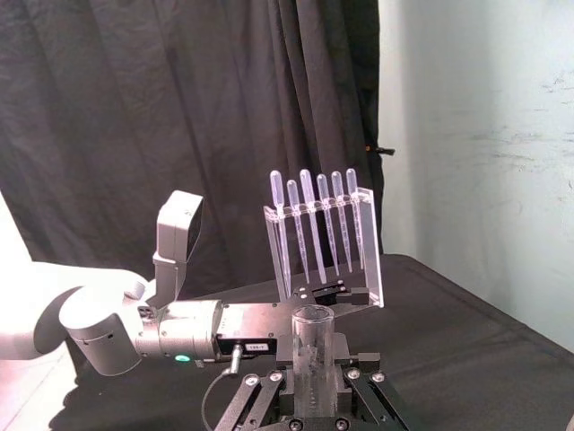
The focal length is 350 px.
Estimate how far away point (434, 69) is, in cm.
96.8
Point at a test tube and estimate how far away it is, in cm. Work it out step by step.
Location: (321, 325)
Edges: (294, 361), (333, 360)
Apparent size = √((333 − 294)² + (361 − 360)²) = 39 px
Actual size ≈ 1.7 cm
Distance from the camera = focal length × actual size ÷ apparent size = 350 × 1.7 ÷ 39 = 15.3 cm
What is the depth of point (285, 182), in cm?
105.9
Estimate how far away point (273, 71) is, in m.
1.000
